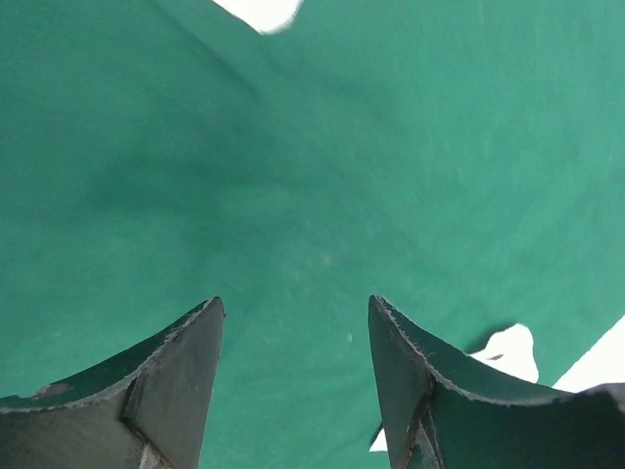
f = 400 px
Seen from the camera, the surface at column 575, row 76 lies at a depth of 22.6 cm.
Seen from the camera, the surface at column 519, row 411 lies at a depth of 4.3 cm.
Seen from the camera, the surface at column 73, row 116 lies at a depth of 15.7 cm.
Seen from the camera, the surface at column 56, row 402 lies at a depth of 6.1 cm.
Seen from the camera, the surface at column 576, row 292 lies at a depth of 32.0 cm.
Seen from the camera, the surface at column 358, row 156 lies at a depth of 20.4 cm.
